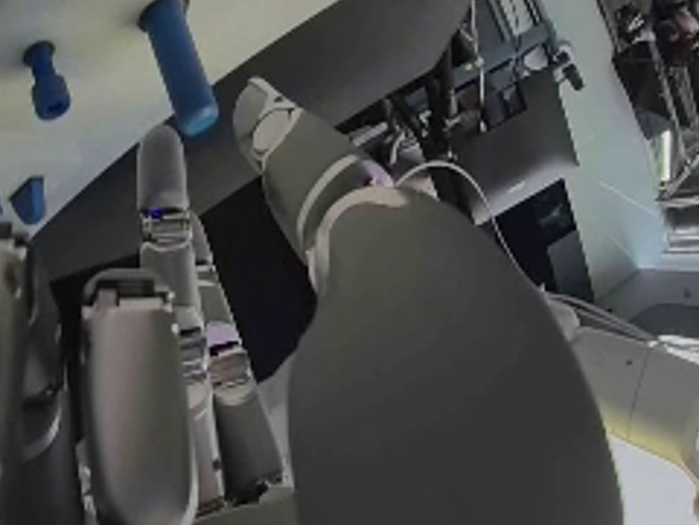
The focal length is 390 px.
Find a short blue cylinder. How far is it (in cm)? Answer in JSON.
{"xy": [161, 21], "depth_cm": 13.1}
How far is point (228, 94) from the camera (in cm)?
27.3
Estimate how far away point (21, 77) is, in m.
0.118
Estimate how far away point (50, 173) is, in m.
0.204
